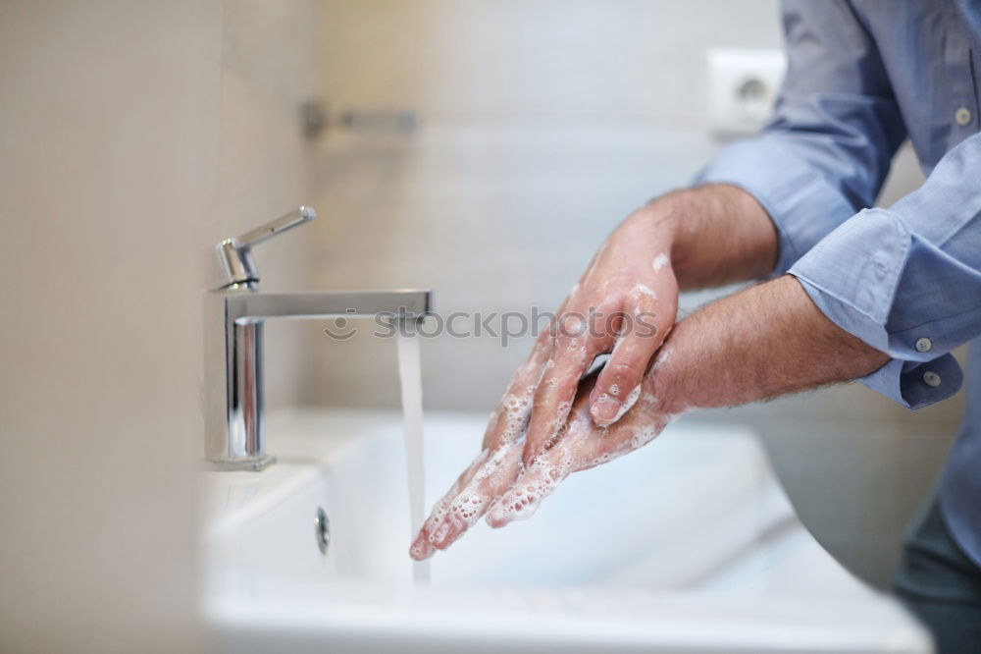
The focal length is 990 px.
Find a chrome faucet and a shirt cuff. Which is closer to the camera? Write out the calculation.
Chrome faucet: at (247, 340), depth: about 70.8 cm
Shirt cuff: at (872, 303), depth: about 57.4 cm
Comparison: 57.4 < 70.8
Closer: shirt cuff
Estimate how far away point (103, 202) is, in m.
0.42
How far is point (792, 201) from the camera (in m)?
0.79
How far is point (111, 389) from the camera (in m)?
0.41
